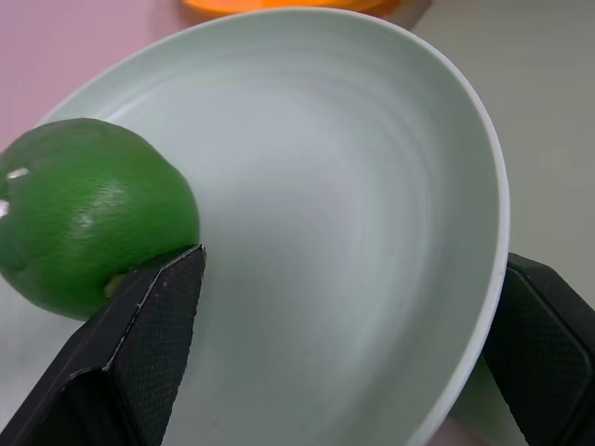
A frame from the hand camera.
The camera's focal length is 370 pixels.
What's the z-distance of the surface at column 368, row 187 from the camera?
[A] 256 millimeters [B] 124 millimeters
[B]
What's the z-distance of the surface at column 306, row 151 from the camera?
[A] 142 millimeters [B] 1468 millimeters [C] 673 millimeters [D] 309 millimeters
[A]
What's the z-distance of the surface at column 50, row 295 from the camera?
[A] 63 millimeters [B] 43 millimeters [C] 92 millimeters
[C]
